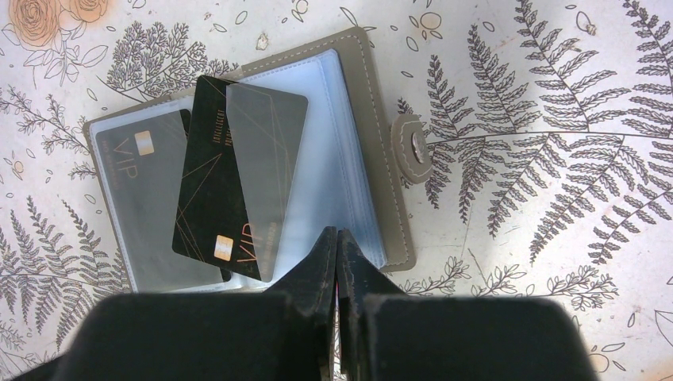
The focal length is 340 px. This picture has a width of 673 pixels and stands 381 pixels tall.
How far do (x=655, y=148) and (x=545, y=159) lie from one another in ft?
0.114

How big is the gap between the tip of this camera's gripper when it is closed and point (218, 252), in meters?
0.058

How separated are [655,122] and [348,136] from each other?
0.360 ft

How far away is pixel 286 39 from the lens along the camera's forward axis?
153 mm

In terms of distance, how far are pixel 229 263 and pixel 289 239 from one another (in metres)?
0.032

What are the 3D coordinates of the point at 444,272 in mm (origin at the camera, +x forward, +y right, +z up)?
(147, 45, -34)

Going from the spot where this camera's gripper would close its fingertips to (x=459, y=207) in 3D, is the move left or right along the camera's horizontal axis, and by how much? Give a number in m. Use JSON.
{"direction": "right", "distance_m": 0.050}

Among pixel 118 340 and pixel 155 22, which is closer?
pixel 118 340

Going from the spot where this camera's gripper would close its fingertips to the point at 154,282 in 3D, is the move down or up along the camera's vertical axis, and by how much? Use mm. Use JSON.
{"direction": "down", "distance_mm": 27}

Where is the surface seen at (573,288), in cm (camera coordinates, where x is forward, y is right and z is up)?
(13.4, 9.2, -3.7)

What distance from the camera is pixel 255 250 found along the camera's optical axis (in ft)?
0.512

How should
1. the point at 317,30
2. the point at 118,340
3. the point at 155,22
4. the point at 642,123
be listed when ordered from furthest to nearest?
1. the point at 155,22
2. the point at 317,30
3. the point at 642,123
4. the point at 118,340

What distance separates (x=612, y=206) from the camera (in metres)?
0.127

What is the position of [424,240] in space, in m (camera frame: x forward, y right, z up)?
(0.148, 0.036, -0.020)

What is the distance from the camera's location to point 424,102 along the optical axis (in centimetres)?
14.0

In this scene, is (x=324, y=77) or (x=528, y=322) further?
(x=324, y=77)

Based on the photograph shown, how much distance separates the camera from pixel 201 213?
160 mm

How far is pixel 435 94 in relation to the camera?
139 millimetres

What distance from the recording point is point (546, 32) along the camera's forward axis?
125 mm

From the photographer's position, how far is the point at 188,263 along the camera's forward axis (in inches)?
6.63

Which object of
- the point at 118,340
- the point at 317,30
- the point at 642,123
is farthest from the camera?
the point at 317,30

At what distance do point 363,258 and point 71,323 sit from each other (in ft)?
0.716

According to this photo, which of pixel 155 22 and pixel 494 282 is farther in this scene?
pixel 155 22

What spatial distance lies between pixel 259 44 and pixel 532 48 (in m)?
0.114

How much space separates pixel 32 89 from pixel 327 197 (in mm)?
192

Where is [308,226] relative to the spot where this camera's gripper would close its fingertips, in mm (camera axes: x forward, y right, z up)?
(2, -13, 4)

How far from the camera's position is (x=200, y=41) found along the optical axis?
16.4 centimetres
